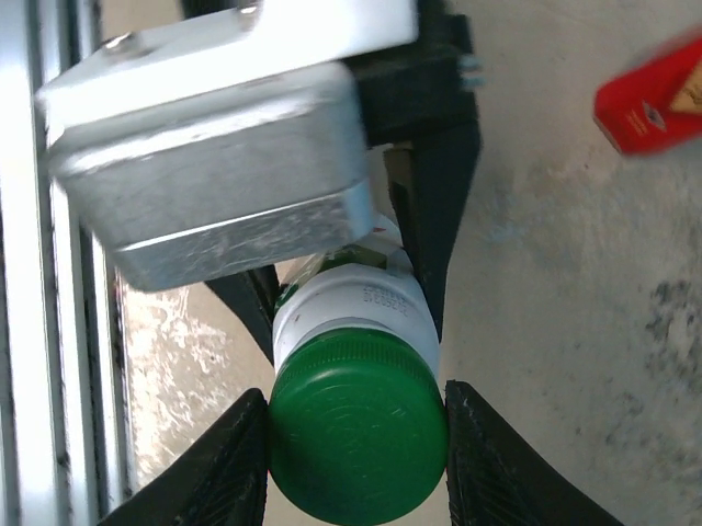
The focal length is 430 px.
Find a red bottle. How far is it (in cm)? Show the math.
Position in the image: (654, 99)
Edge pixels: (642, 65), (687, 140)
Size in pixels = sqrt((687 - 642)^2 + (140 - 65)^2) = 87 px
Real size: about 5.6 cm
Depth = focal length * real size / size in pixels = 430 * 5.6 / 87 = 27.7 cm
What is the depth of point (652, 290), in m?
0.319
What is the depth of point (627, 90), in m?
0.276
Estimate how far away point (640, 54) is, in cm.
31.7
